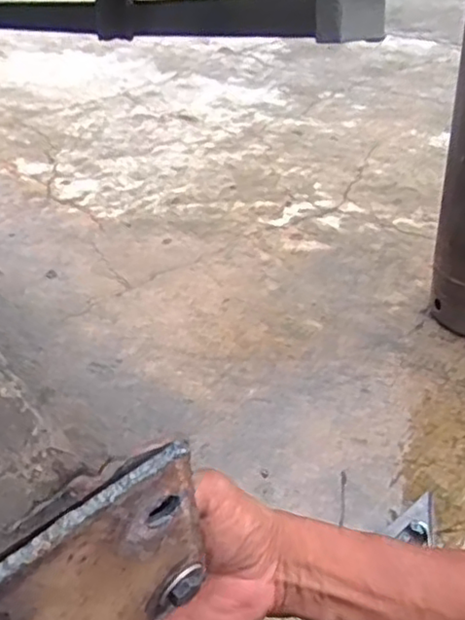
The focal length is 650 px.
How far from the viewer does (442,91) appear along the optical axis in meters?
2.485

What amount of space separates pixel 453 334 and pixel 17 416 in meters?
1.191

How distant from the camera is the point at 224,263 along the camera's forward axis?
1.681 meters

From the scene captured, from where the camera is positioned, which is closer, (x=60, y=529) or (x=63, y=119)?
(x=60, y=529)

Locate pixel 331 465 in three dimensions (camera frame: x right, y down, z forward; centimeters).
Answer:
(17.0, 26.9, 110.1)

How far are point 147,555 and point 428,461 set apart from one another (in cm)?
89.6

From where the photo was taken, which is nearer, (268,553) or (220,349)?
(268,553)

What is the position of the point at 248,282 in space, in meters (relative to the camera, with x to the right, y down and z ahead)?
(0.042, -0.065, 1.603)

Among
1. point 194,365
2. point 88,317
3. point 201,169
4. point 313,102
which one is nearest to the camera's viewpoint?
point 194,365

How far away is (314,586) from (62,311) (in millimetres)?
1271

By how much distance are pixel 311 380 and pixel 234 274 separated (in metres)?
0.430

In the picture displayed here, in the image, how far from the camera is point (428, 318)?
1393mm

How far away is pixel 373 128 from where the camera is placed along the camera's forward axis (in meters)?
2.319

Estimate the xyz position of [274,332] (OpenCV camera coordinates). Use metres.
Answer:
(0.095, 0.050, 1.434)

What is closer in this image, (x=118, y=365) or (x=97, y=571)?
(x=97, y=571)

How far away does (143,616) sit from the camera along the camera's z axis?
0.332 m

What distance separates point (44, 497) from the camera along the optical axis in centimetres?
24.8

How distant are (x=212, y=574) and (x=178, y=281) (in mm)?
1285

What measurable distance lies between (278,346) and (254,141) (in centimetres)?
114.4

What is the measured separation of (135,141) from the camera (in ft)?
7.706

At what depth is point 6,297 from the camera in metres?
1.621

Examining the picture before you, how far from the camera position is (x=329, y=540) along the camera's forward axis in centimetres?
39.1

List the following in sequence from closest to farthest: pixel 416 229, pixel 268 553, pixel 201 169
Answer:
pixel 268 553
pixel 416 229
pixel 201 169
